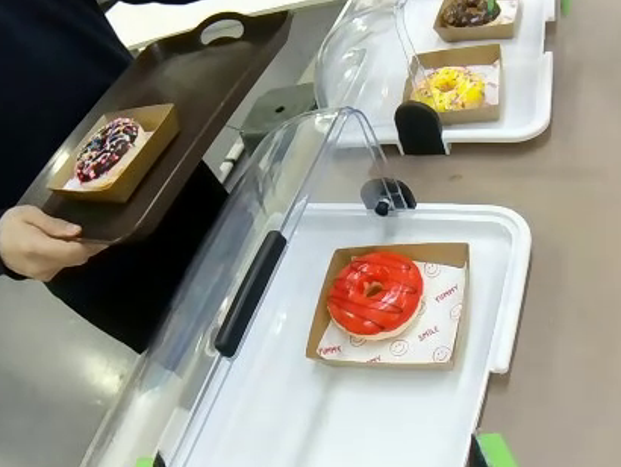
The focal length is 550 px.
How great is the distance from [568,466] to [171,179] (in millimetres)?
435

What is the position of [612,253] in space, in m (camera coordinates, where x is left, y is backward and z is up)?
(-0.295, -0.481, -0.014)

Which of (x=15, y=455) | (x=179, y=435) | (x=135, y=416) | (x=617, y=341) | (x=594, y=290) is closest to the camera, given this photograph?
(x=179, y=435)

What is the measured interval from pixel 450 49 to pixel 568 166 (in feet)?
0.884

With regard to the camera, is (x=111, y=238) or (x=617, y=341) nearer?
(x=617, y=341)

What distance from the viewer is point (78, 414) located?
1.827 m

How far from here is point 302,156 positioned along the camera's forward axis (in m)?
0.441

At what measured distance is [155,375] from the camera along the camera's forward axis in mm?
365

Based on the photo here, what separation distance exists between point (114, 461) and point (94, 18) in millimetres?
602

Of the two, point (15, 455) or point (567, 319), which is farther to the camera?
point (15, 455)

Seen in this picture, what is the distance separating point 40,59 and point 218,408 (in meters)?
0.479

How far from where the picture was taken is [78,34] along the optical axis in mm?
656

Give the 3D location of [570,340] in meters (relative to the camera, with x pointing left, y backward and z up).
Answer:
(-0.232, -0.445, -0.091)

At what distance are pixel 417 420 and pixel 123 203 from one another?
13.56 inches

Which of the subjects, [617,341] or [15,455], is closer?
[617,341]

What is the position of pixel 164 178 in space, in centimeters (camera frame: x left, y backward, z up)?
(14.1, -51.8, 5.5)

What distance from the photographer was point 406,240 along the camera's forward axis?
0.567m

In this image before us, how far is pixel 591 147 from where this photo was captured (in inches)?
22.61

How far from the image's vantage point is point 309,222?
2.089ft

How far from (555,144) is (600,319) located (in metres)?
0.238

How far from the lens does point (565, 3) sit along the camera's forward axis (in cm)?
77.2

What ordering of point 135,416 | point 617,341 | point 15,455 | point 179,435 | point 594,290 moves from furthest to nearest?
point 15,455, point 594,290, point 617,341, point 135,416, point 179,435

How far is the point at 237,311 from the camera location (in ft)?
1.118
